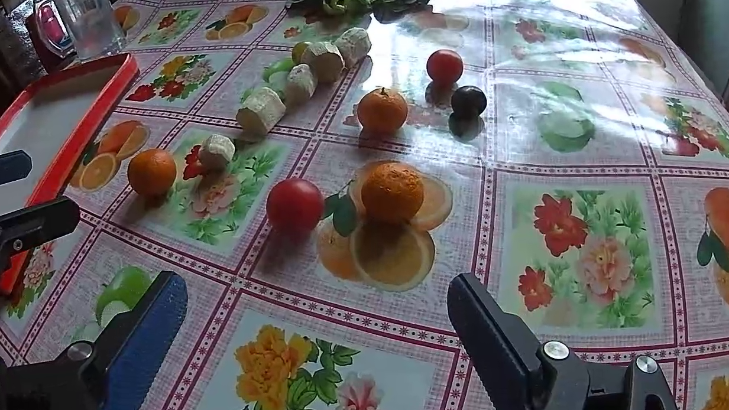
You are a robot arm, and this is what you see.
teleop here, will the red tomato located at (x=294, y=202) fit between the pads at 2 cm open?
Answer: no
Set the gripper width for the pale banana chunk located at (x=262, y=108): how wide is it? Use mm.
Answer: 37 mm
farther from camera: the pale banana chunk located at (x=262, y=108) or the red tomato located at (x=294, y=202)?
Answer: the pale banana chunk
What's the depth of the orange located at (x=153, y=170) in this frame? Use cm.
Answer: 22.9 cm
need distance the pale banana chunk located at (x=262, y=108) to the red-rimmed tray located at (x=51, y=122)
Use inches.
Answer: 11.8 in
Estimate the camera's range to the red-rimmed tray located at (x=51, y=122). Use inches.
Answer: 14.0 in
